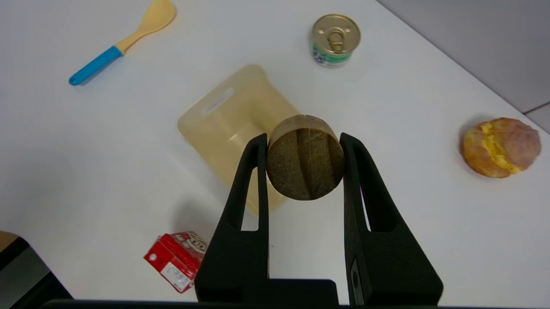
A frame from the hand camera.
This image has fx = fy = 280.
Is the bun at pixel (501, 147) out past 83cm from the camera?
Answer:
no
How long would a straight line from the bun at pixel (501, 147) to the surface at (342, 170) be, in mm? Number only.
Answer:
353
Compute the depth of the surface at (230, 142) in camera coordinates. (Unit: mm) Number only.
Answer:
370
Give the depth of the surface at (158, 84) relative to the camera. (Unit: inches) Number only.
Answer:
15
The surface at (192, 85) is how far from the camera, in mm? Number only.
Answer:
389
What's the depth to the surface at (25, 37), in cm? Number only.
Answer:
40
